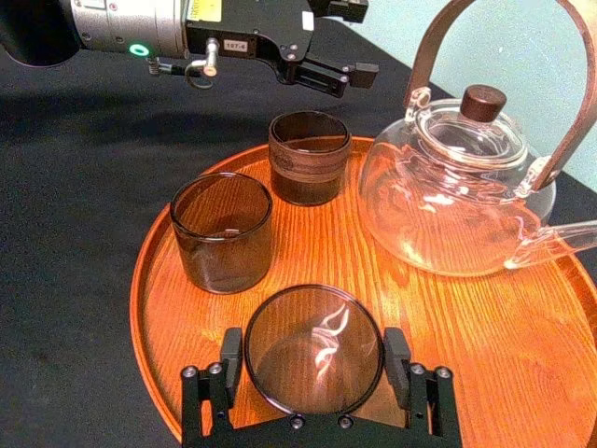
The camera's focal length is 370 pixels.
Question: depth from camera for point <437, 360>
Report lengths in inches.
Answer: 9.2 inches

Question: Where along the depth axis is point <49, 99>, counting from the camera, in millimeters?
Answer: 453 millimeters

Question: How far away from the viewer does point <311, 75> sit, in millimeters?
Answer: 286 millimeters

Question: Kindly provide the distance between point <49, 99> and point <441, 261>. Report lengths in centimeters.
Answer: 49.2 centimeters

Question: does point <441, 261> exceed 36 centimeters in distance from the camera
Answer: no

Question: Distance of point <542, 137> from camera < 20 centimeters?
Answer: no

